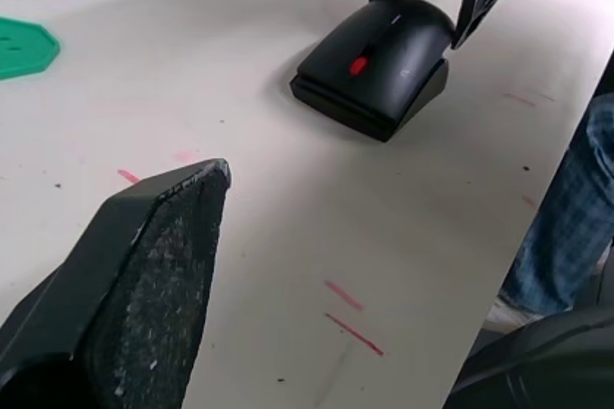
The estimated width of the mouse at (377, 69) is 6cm.
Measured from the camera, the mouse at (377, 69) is 27cm away.
